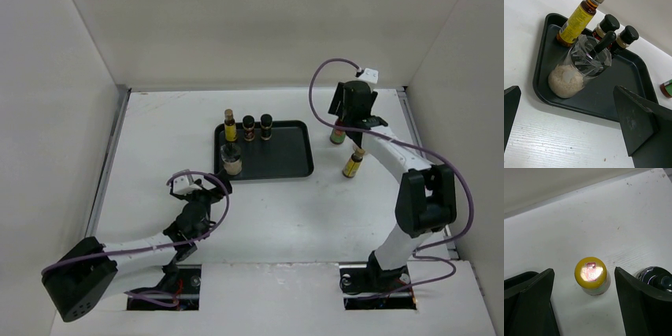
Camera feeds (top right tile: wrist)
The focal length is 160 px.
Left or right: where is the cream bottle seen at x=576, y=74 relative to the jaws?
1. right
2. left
1
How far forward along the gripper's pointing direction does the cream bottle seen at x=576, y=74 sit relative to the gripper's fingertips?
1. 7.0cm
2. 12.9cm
1
